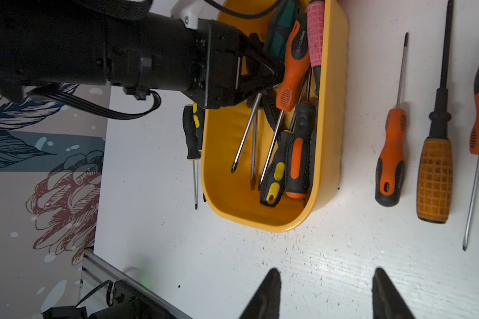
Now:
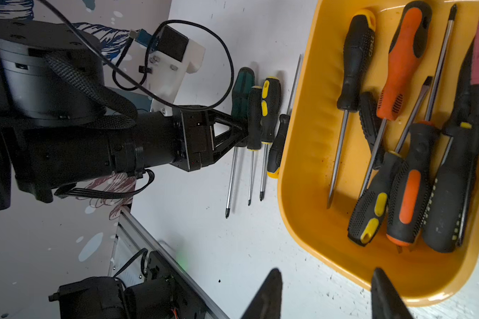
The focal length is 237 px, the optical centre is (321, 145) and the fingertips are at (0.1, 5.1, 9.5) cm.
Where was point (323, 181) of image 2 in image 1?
[247, 170]
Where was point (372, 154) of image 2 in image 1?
[274, 136]
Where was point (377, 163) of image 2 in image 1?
[276, 141]
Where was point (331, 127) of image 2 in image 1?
[245, 124]
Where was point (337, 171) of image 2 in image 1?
[257, 159]
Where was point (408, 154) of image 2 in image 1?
[295, 128]
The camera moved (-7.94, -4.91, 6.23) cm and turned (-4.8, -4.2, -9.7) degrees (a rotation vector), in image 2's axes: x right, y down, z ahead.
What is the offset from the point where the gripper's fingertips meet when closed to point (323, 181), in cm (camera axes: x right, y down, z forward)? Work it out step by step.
Match in image 1: (247, 170)
Lens distortion: small
Corrected for the turn = (247, 170) rotated by (4.8, 4.2, 9.7) degrees = (264, 139)
Parallax in x = 264 − 323 = -59 px
Pixels from centre = 264 − 321 = -57 px
Depth = (focal length × move right − pixels from centre × move ahead) ÷ parallax = (237 × (-7.94) − (-57) × 6.23) ÷ (-59) = (-1881.78 − (-355.11)) ÷ (-59) = -1526.67 ÷ (-59) = 25.9 cm
Right of the camera ≈ 0.1 cm
Down from the camera ≈ 3.7 cm
From the fingertips = (right, down, depth) − fingertips = (0.1, 3.7, 25.9) − (0.1, 5.1, 9.5) = (0.0, -1.4, 16.4) cm
If I closed now, would that point be between the fingertips? no
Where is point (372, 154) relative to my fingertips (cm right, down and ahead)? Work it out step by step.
Match in image 1: (274, 136)
Lens distortion: small
Corrected for the turn = (274, 136) rotated by (4.8, 4.2, 9.7) degrees = (295, 110)
Parallax in x = 295 − 372 = -77 px
Pixels from centre = 295 − 321 = -26 px
Depth = (focal length × move right − pixels from centre × move ahead) ÷ parallax = (237 × (-7.94) − (-26) × 6.23) ÷ (-77) = (-1881.78 − (-161.98)) ÷ (-77) = -1719.8 ÷ (-77) = 22.3 cm
Right of the camera = (x − centre x) × depth ÷ focal length = (372 − 321) × 22.3 ÷ 237 = 4.8 cm
Down from the camera = (y − centre y) × depth ÷ focal length = (154 − 145) × 22.3 ÷ 237 = 0.8 cm
From the fingertips = (right, down, depth) − fingertips = (4.8, 0.8, 22.3) − (0.1, 5.1, 9.5) = (4.7, -4.3, 12.8) cm
If I closed now, would that point be between the fingertips? no
